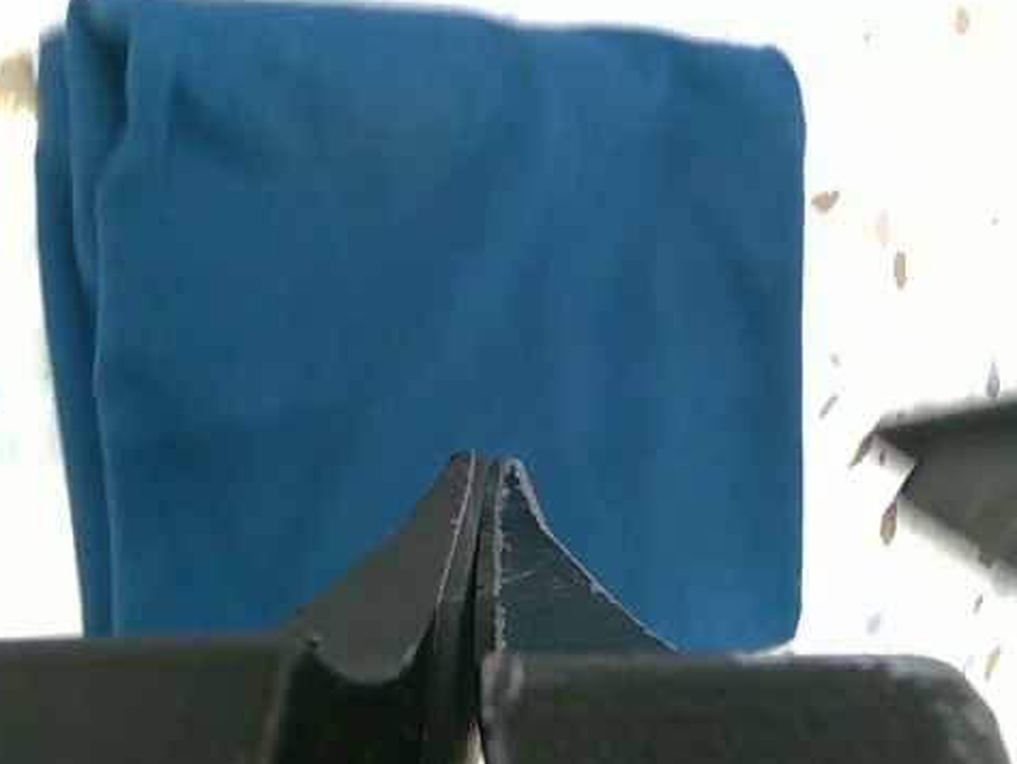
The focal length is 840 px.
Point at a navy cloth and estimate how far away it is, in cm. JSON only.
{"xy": [355, 243], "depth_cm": 20.0}
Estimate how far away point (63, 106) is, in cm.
18.1
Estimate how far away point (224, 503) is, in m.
0.20
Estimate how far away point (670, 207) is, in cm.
25.3
